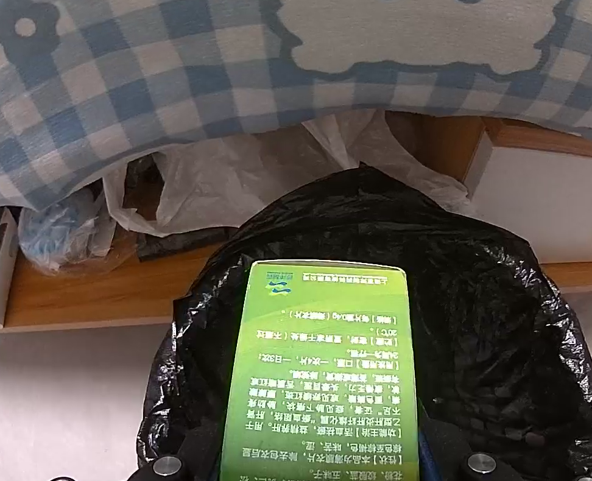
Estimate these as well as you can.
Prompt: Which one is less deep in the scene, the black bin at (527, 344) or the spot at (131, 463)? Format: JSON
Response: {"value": "black bin at (527, 344)"}

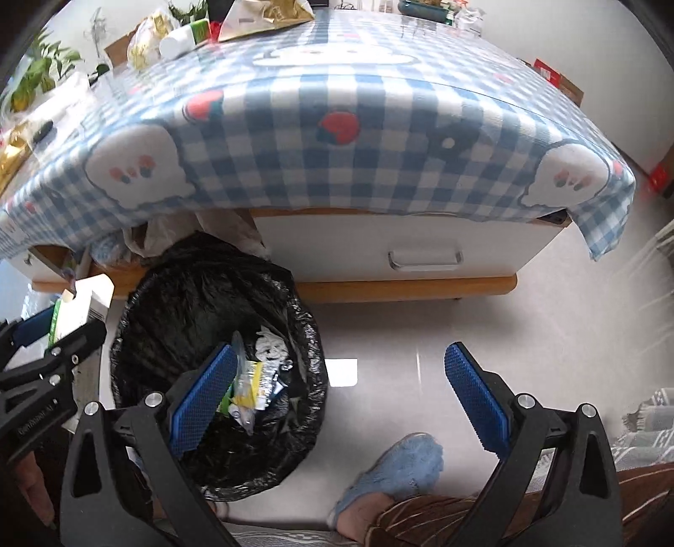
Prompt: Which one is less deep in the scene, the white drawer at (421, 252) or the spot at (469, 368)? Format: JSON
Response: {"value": "spot at (469, 368)"}

